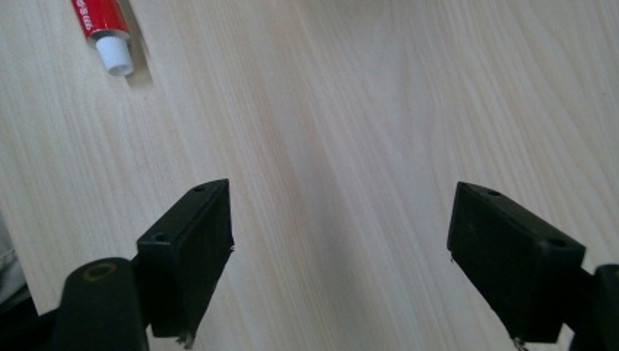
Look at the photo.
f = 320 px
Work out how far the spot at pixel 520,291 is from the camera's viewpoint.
The range from the camera to the spot at pixel 520,291 is 7.0 cm.

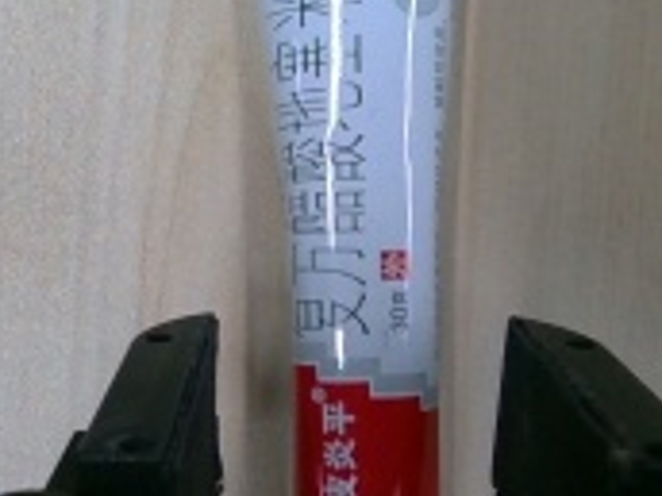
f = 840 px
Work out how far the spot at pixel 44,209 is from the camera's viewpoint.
The range from the camera to the spot at pixel 44,209 is 12.5 cm.

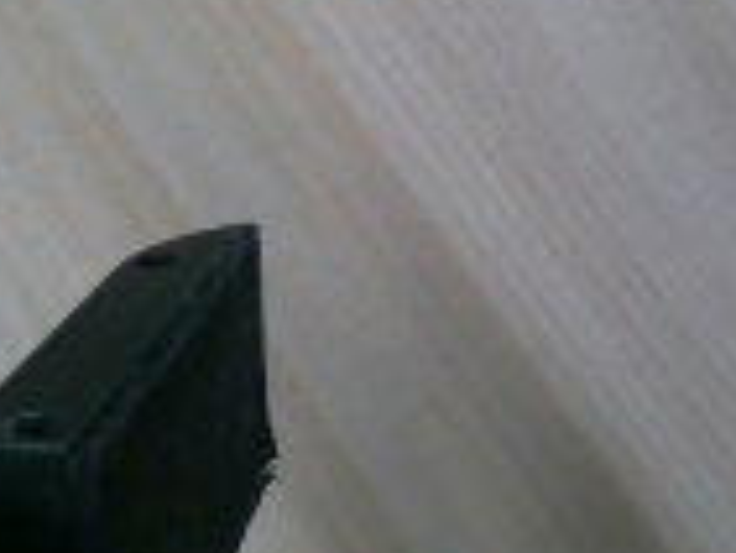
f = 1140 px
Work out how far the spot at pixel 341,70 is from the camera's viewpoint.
The range from the camera to the spot at pixel 341,70 is 16.5 cm.

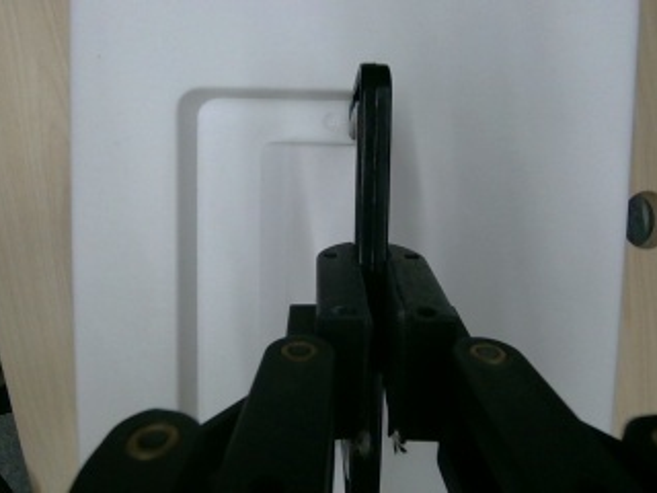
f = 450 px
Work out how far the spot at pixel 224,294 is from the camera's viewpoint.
The range from the camera to the spot at pixel 224,294 is 16.8 cm.

